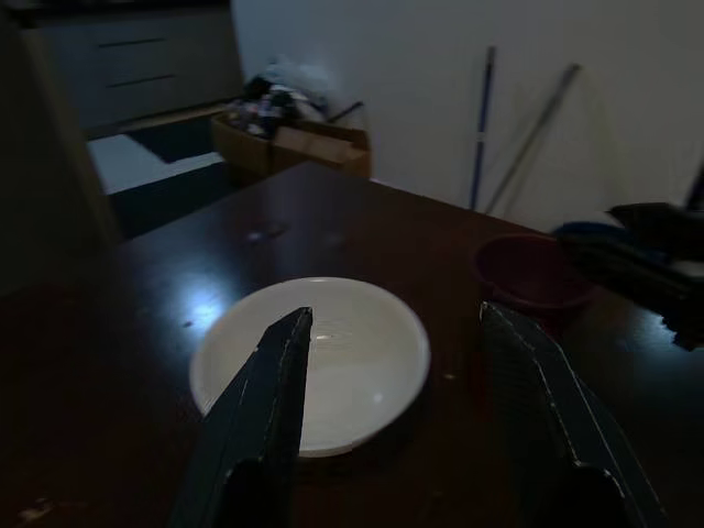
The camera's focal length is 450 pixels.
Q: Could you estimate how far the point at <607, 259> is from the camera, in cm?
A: 25 cm
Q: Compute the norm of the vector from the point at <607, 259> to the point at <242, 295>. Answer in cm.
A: 32 cm
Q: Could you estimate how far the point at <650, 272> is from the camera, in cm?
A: 23 cm
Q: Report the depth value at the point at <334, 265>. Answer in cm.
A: 49 cm
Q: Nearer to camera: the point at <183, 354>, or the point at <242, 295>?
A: the point at <183, 354>
